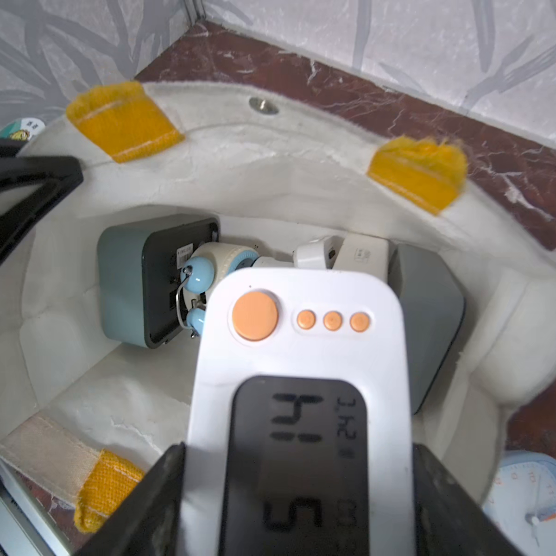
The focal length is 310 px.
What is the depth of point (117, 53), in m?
0.608
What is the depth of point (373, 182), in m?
0.147
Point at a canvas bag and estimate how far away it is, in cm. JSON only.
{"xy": [78, 392], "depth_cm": 23.2}
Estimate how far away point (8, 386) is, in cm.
18.7
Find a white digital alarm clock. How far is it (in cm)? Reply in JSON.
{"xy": [298, 481], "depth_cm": 8.0}
